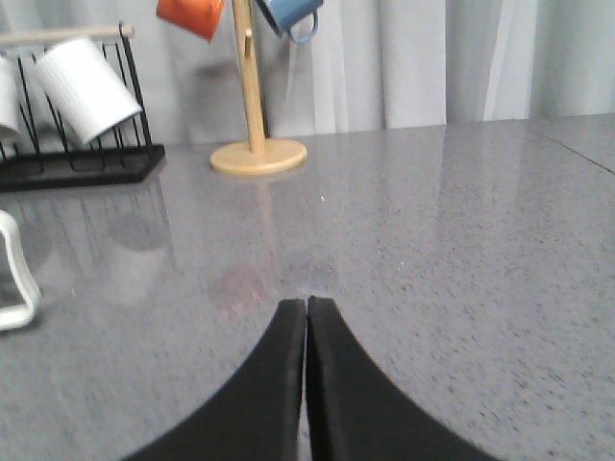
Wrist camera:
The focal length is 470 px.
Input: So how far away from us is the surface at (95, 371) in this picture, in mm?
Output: approx. 283 mm
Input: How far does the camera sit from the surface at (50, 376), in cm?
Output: approx. 28.3 cm
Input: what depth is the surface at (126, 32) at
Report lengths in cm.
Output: approx. 60.1 cm
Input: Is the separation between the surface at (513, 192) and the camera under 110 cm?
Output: yes
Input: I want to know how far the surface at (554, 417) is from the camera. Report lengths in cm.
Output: approx. 23.1 cm
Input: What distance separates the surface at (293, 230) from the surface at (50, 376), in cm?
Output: approx. 22.8 cm
